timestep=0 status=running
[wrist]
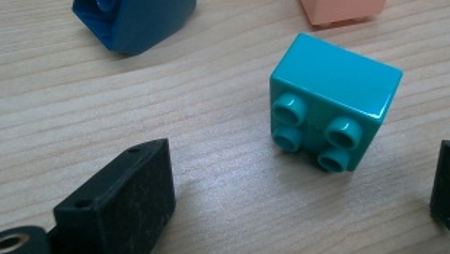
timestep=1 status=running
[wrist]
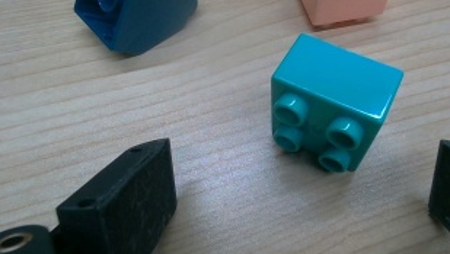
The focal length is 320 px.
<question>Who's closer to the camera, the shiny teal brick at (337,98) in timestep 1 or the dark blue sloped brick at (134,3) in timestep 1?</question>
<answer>Between the shiny teal brick at (337,98) in timestep 1 and the dark blue sloped brick at (134,3) in timestep 1, the one that comes first in depth is the shiny teal brick.</answer>
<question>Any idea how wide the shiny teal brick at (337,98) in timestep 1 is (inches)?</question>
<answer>The breadth of the shiny teal brick at (337,98) in timestep 1 is about 1.2 inches.</answer>
